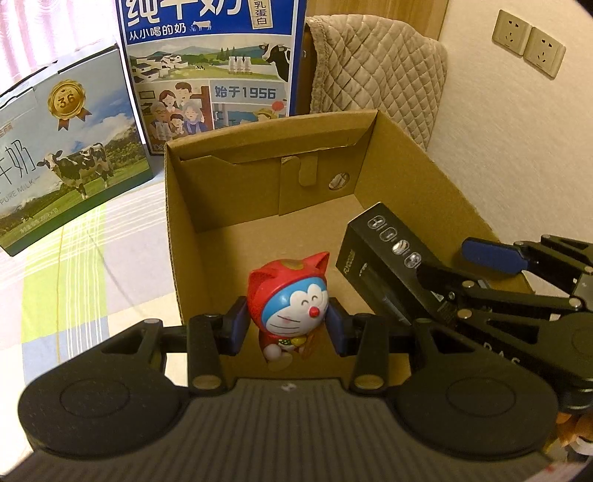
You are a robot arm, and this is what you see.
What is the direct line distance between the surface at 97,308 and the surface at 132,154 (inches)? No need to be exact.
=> It comes to 8 in.
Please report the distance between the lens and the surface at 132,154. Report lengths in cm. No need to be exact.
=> Roughly 31 cm.
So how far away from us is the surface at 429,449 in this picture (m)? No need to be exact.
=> 0.04 m or so.
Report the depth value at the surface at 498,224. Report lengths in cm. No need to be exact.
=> The depth is 55 cm.
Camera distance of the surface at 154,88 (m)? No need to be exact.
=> 0.29 m or so.
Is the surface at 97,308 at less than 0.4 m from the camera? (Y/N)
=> Y
